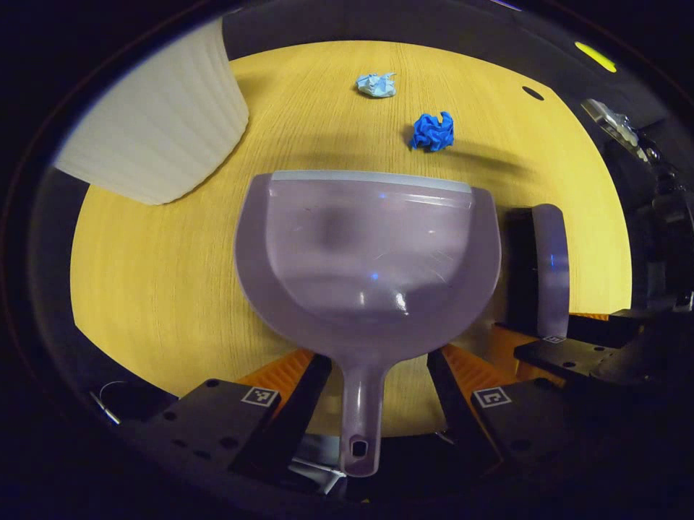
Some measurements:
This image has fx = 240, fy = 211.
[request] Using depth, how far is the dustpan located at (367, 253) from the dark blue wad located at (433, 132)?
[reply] 14.9 centimetres
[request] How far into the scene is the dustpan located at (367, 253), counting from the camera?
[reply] 16.7 centimetres
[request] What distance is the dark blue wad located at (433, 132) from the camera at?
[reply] 17.9 centimetres
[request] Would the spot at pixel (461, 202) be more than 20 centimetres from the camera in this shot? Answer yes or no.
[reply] no
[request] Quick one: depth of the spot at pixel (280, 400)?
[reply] 8.3 centimetres
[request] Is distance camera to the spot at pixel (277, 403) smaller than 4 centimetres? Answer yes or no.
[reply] no
